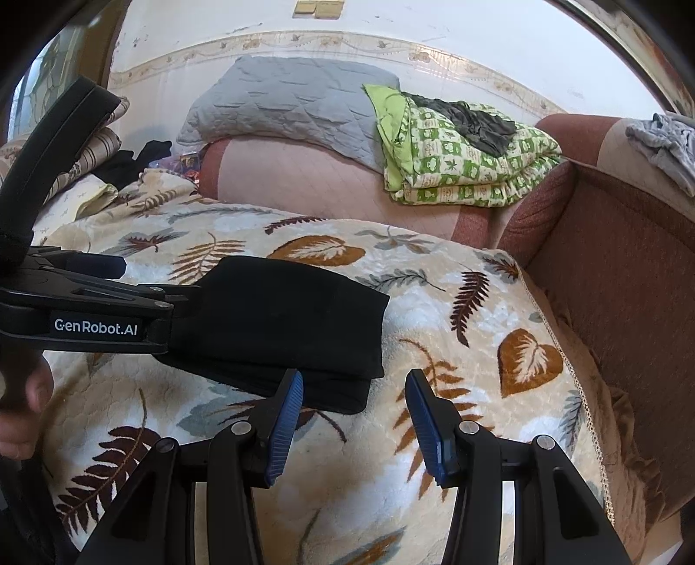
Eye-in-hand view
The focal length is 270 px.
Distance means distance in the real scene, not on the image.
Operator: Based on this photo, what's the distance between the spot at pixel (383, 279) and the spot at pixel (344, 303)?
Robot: Best guess: 15.8 centimetres.
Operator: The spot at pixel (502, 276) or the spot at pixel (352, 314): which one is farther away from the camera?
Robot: The spot at pixel (502, 276), it's more distant.
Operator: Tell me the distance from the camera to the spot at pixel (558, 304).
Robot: 47.2 centimetres from the camera.
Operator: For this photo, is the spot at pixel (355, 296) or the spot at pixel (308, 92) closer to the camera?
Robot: That would be the spot at pixel (355, 296).
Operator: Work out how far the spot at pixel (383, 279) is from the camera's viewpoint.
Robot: It's about 39.2 centimetres away.
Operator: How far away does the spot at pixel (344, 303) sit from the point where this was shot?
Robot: Its depth is about 24.9 centimetres.
